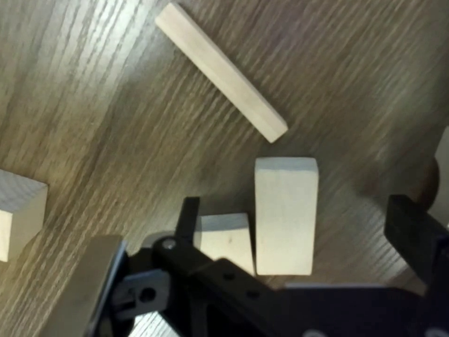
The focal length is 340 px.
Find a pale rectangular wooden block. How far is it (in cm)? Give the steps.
Pixel: (175, 22)
Endpoints: (212, 82), (231, 63)
Apparent span = sqrt((231 - 212)**2 + (82 - 63)**2) = 27 px
True span ~ 1.1 cm
Depth = focal length * true span / apparent span = 340 * 1.1 / 27 = 13.9 cm
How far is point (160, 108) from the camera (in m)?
0.158
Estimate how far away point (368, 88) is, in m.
0.147
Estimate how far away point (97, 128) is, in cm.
16.3
